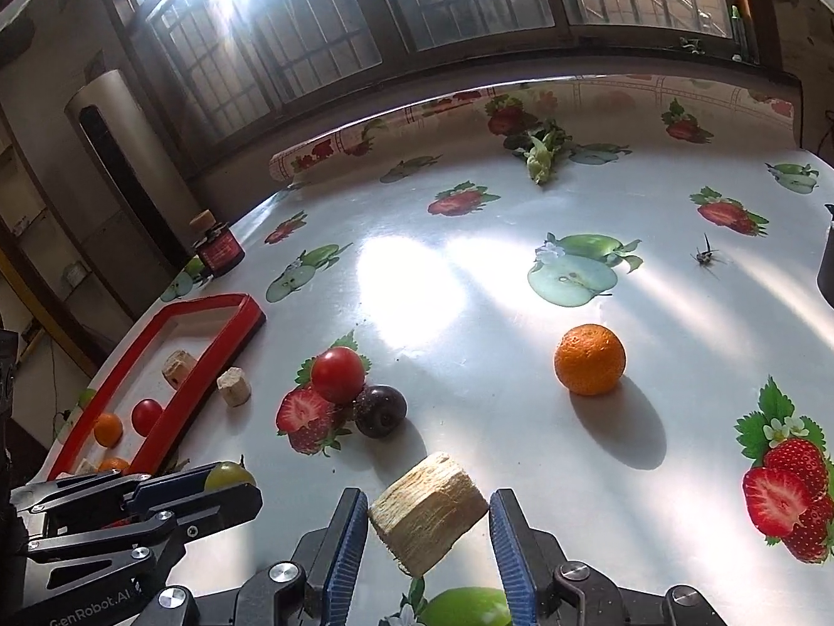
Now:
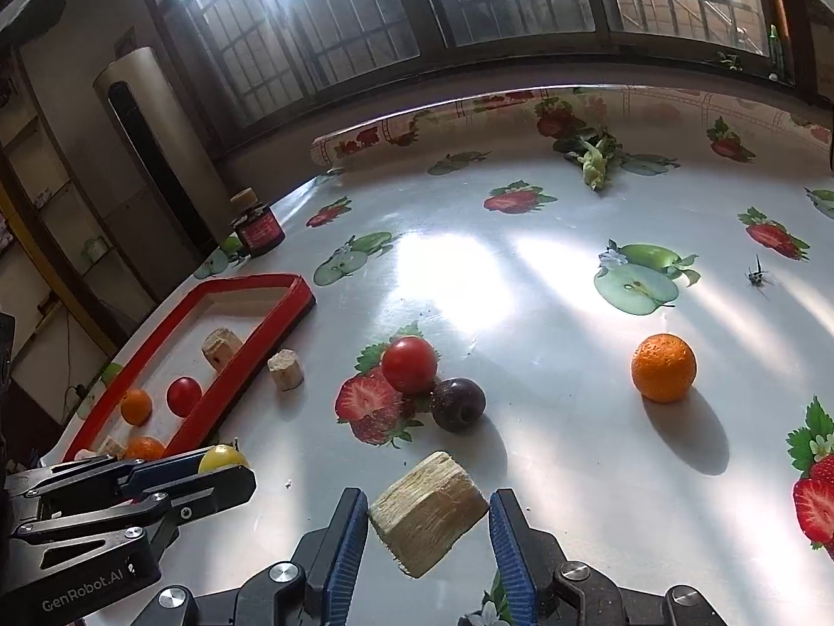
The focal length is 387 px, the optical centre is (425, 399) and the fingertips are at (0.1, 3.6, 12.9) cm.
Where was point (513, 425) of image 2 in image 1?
[435, 428]
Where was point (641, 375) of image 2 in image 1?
[561, 369]
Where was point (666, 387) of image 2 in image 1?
[589, 380]
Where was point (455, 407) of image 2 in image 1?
[373, 415]
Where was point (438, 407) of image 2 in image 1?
[357, 415]
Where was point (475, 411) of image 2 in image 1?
[395, 417]
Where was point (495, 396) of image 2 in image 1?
[419, 400]
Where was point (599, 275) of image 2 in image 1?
[534, 270]
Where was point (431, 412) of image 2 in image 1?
[354, 420]
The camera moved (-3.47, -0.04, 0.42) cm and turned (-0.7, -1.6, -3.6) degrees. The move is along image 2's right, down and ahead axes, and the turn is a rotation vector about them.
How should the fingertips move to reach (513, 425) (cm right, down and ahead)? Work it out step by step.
Match in image 1: (435, 428)
Lens distortion: small
Corrected for the turn = (435, 428) rotated by (0.7, 1.6, 3.6) degrees = (444, 424)
Shift in x = 444 - 513 = -69 px
Pixels from centre = 444 - 425 = 19 px
Depth = (focal length * move right - pixels from centre * move ahead) / shift = (387 * (-3.47) - 19 * 0.42) / (-69) = (-1342.89 - 7.98) / (-69) = -1350.87 / (-69) = 19.6 cm
Right of the camera = (x - centre x) * depth / focal length = (513 - 425) * 19.6 / 387 = 4.5 cm
Down from the camera = (y - centre y) * depth / focal length = (425 - 399) * 19.6 / 387 = 1.3 cm
From the fingertips = (right, down, depth) - fingertips = (4.5, 1.3, 19.6) - (0.1, 3.6, 12.9) = (4.4, -2.3, 6.7) cm
Would closing now pinch that exact spot? no
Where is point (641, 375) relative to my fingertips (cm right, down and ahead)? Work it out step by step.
Match in image 1: (561, 369)
Lens distortion: too large to triangulate
Depth by eye ~ 16.6 cm
Right of the camera ~ 10.4 cm
Down from the camera ~ -1.2 cm
From the fingertips = (right, down, depth) - fingertips = (10.4, -1.2, 16.6) - (0.1, 3.6, 12.9) = (10.3, -4.8, 3.7) cm
Would closing now pinch that exact spot? no
